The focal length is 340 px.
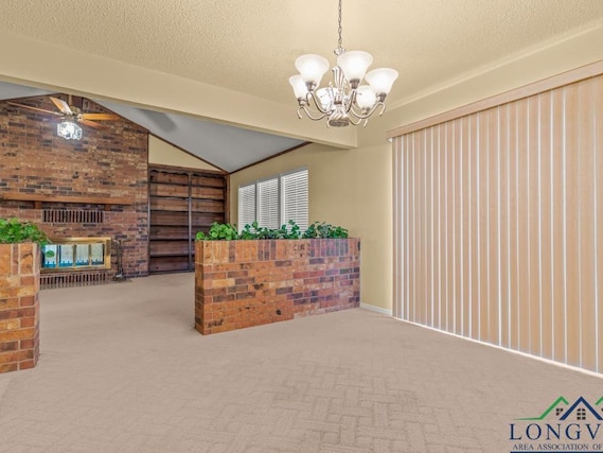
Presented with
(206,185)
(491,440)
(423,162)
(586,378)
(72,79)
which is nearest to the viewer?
(491,440)

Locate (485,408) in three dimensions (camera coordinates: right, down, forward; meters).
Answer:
(1.05, 1.03, 1.89)

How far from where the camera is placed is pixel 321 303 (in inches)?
160

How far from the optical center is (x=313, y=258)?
13.2ft

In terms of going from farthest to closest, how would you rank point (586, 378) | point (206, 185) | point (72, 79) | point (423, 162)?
point (206, 185) → point (423, 162) → point (72, 79) → point (586, 378)

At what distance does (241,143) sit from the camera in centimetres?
657

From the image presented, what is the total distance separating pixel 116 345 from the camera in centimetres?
299

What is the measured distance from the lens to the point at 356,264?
14.5 feet

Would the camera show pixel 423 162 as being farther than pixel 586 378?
Yes

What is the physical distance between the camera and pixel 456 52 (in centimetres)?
276

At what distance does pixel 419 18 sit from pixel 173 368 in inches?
118

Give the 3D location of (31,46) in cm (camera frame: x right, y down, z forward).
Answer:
(-207, -138, 269)

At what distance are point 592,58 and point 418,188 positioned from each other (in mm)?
1716

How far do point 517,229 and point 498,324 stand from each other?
2.75ft

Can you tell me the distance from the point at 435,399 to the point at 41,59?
3.73 m

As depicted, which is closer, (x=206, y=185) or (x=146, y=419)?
(x=146, y=419)

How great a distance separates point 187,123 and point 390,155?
167 inches

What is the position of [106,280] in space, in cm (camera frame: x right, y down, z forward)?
(-378, 105, 678)

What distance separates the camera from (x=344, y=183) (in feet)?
15.6

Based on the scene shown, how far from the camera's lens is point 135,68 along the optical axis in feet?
10.2

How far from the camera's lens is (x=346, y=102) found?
2.27m

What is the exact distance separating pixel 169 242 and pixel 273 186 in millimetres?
3050

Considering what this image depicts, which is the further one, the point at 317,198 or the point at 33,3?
the point at 317,198
